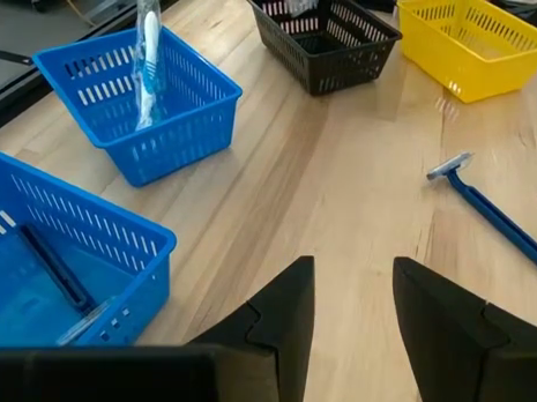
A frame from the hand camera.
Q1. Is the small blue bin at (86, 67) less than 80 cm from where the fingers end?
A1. yes

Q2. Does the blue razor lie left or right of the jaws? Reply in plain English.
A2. I'd say right.

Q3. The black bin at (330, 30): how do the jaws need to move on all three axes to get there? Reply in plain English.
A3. Move the gripper 0.0 cm left, 11.0 cm up and 43.0 cm forward.

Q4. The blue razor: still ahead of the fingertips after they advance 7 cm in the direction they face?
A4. yes

